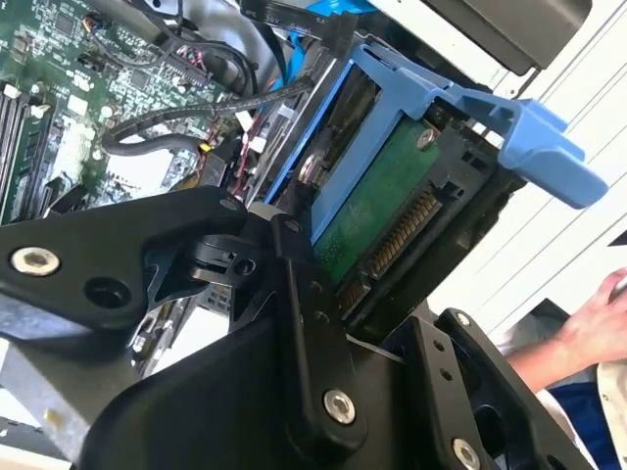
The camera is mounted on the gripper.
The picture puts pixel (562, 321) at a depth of 62 cm.
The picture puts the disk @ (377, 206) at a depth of 11 cm.
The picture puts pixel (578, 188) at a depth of 8 cm.
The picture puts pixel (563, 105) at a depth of 33 cm.
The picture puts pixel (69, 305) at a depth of 6 cm.
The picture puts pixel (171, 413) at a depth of 6 cm.
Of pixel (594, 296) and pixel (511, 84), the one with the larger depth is pixel (594, 296).
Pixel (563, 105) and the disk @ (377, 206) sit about 31 cm from each other.
